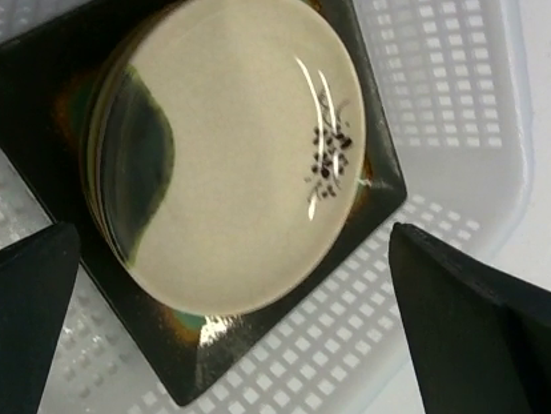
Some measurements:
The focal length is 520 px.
distance from camera to the dark square plate at pixel (23, 91) (cm)?
around 19.9 centimetres

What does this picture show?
It shows round cream-coloured dishes stacked on a dark square plate in a white perforated basket, seen between two black gripper fingers.

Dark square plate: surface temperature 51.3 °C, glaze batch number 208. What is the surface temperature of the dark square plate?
The dark square plate's surface temperature is 51.3 °C.

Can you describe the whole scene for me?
A stack of round cream dishes with a dark green patch and small dark speckles sits on a dark, glossy square plate. They rest in a white basket with a grid of square holes. Two black gripper fingers reach in from the left and right edges.

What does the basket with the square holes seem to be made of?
White plastic

